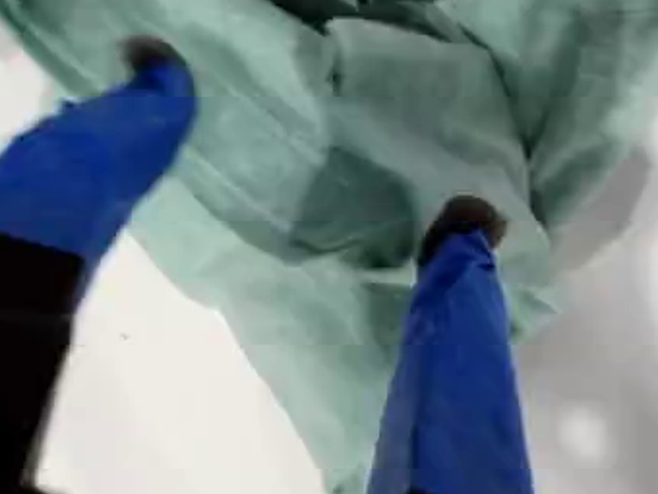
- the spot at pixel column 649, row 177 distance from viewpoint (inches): 8.7
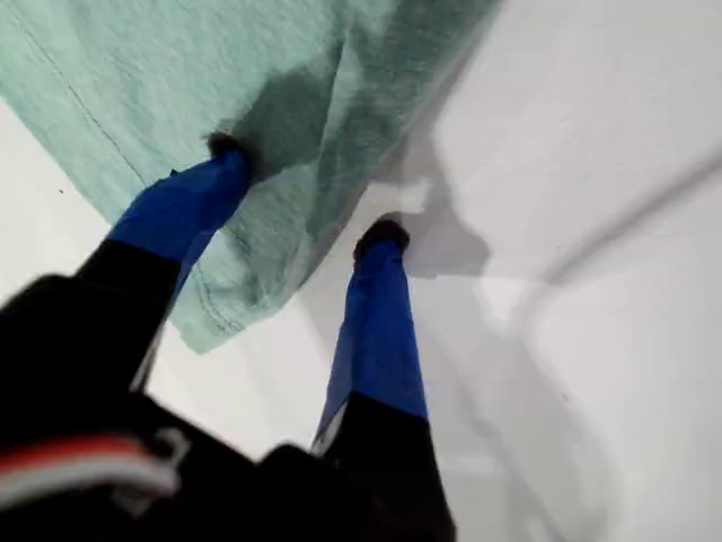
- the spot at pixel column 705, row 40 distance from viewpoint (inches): 3.8
